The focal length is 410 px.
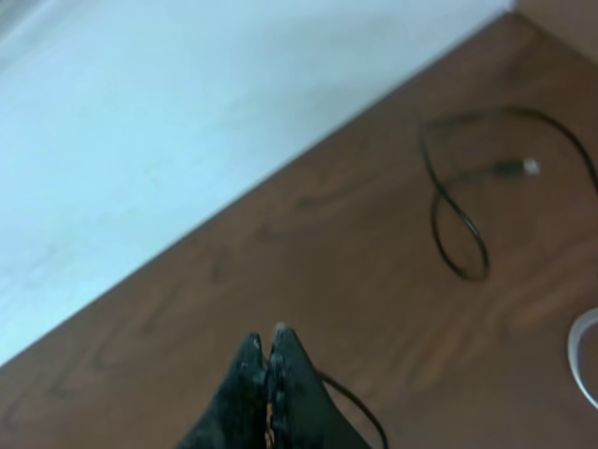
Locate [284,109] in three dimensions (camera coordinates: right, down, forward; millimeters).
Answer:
(-20, -152, 533)

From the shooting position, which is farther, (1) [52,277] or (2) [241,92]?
(1) [52,277]

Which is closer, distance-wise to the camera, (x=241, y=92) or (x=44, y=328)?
(x=241, y=92)

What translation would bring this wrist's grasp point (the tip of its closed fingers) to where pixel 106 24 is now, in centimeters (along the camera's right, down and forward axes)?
(-16.8, -22.0, 26.0)

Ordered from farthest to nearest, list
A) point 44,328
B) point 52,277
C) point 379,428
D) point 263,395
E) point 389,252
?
1. point 44,328
2. point 52,277
3. point 389,252
4. point 379,428
5. point 263,395

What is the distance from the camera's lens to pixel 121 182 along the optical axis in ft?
1.617

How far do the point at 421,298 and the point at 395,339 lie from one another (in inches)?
2.24

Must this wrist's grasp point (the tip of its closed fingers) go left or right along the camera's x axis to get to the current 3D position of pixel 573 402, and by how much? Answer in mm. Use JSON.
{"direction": "right", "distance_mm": 269}

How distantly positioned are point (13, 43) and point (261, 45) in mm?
244

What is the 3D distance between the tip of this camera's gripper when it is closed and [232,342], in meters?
0.475

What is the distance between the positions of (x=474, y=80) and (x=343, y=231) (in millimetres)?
273

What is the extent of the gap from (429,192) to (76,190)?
17.39 inches

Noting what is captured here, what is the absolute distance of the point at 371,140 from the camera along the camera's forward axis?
59.2cm

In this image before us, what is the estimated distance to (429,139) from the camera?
1.847 ft

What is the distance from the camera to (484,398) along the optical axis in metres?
0.433

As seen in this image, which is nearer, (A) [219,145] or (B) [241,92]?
(B) [241,92]

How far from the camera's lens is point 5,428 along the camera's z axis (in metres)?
0.617

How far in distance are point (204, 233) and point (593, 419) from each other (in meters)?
0.505

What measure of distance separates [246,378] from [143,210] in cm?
52.1

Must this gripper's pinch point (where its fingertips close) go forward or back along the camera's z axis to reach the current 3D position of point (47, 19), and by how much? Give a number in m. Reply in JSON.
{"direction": "forward", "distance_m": 0.238}

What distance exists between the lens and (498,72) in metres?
0.565

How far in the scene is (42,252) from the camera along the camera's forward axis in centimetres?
51.5

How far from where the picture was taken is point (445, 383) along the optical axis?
44.9cm

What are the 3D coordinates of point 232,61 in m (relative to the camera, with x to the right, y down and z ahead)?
(-0.075, -0.181, 0.444)

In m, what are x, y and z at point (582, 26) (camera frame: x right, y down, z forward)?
(0.341, -0.239, 0.521)

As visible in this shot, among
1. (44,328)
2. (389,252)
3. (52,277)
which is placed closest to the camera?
(389,252)

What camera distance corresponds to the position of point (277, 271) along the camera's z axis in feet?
1.849
